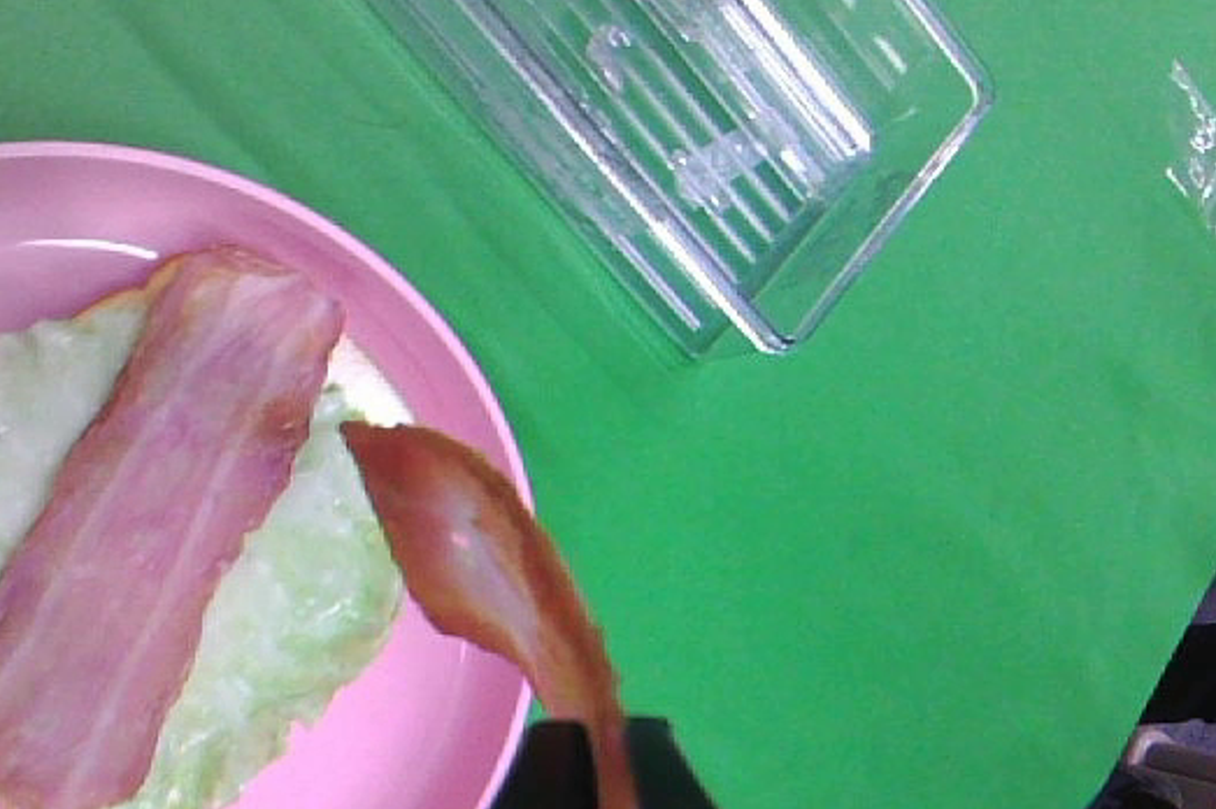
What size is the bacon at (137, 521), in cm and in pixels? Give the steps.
Actual span ≈ 13.5 cm
Opposite edges: (1, 796), (266, 265)
Apparent span = √((266 - 1)² + (796 - 265)²) = 593 px
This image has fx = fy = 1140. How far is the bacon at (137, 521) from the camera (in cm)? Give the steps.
Depth = focal length × actual span / apparent span = 1140 × 13.5 / 593 = 26.0 cm
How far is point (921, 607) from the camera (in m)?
0.407
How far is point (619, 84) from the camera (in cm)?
37.6
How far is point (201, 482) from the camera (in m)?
0.269
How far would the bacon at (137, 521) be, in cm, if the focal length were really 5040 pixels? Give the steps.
Depth = focal length × actual span / apparent span = 5040 × 13.5 / 593 = 114.7 cm
